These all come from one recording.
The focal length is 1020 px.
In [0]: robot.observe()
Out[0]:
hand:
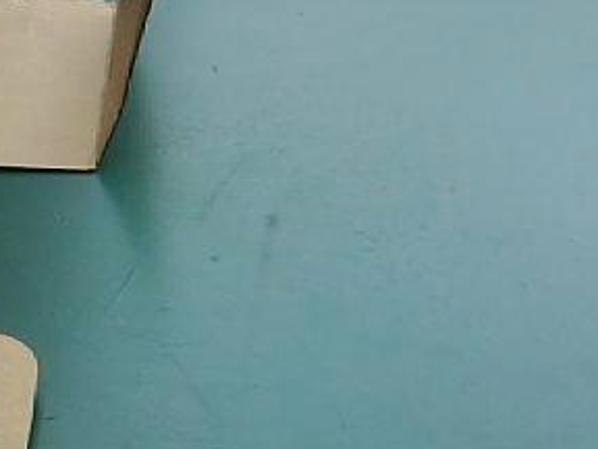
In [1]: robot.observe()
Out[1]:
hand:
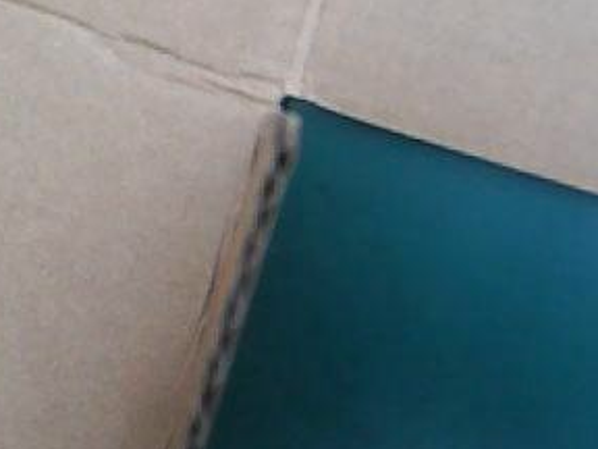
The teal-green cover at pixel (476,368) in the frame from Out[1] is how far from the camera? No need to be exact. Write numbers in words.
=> Six inches.
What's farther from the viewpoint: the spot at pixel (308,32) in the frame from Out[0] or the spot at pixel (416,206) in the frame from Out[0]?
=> The spot at pixel (308,32) in the frame from Out[0].
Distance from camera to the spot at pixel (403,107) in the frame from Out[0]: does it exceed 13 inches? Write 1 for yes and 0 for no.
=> 1
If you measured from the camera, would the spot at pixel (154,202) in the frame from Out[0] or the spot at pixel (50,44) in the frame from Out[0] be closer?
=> The spot at pixel (154,202) in the frame from Out[0].
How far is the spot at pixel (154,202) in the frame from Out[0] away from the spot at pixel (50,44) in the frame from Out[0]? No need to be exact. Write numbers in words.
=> Six inches.
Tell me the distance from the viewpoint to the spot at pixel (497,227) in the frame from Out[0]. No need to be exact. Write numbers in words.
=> Eighteen inches.
